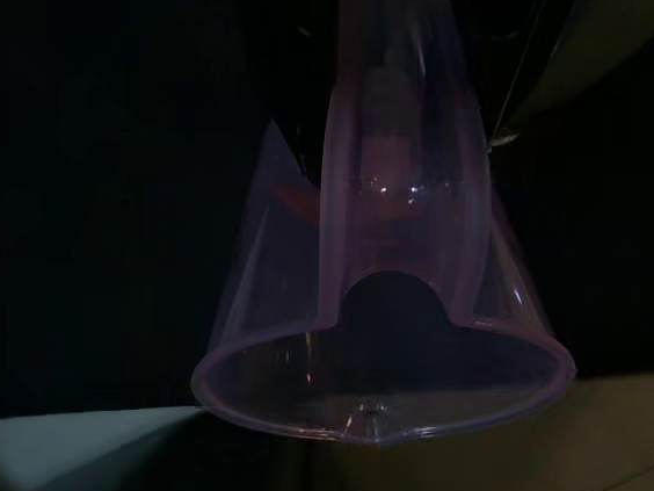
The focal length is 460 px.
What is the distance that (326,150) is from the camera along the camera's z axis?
72 mm

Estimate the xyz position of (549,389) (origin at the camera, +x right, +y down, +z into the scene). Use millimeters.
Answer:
(61, 39, 123)

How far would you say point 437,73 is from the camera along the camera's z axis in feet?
0.25

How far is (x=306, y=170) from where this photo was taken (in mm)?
73

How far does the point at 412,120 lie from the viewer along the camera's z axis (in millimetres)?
78

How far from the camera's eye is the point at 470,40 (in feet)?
0.23

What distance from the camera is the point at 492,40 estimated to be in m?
0.07

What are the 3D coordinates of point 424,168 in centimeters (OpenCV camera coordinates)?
(1.7, -1.3, 7.9)

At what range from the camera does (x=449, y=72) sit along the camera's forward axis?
0.08 metres

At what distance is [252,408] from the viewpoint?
135mm

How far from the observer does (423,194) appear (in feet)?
0.26

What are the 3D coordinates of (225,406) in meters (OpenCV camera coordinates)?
(-0.028, 0.044, 0.128)
